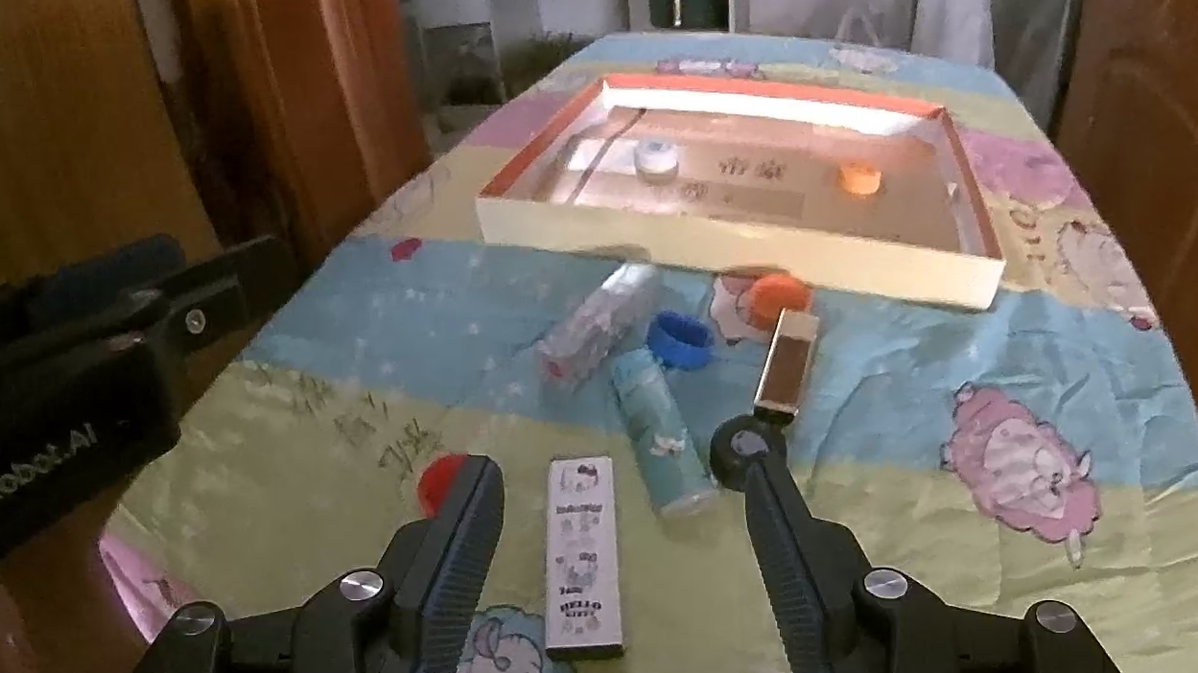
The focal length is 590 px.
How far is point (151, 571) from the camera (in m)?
0.184
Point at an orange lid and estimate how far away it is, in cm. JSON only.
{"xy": [775, 293], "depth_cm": 28.7}
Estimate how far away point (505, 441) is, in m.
0.243
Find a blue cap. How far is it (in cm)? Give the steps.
Pixel: (679, 340)
Endpoints: (648, 331), (711, 353)
Size in the image = √((711 − 648)² + (353 − 331)²) = 67 px
Actual size ≈ 2.9 cm
Depth = focal length × actual size ÷ size in the image = 590 × 2.9 ÷ 67 = 25.5 cm
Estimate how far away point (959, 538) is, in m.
0.186
